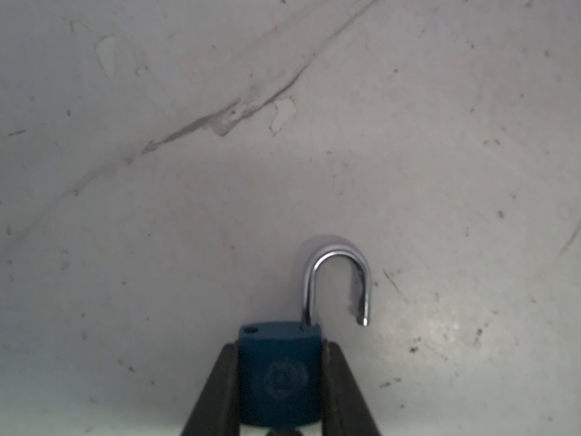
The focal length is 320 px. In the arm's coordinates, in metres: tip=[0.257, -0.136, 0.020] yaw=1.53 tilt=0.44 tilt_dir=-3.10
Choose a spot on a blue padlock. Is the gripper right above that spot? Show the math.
Blue padlock: pixel (279, 347)
Going straight down, the gripper lands at: (279, 366)
Offset right in the image ~ 0.000 m
Offset up in the image ~ 0.008 m
Image right, in the arm's axes = (cos(yaw), sin(yaw)) = (cos(1.53), sin(1.53)) = (0.041, 0.999)
Image up, in the arm's axes = (-sin(yaw), cos(yaw)) = (-0.999, 0.041)
Move = offset right * image right + offset up * image up = 0.000 * (0.041, 0.999) + 0.008 * (-0.999, 0.041) = (-0.008, 0.000) m
New position = tip + move = (0.257, -0.136) + (-0.008, 0.000) = (0.249, -0.136) m
Length of the move = sqrt((-0.008)**2 + 0.000**2) = 0.008 m
Lined up (within 0.02 m)? 0.008 < 0.02, so yes
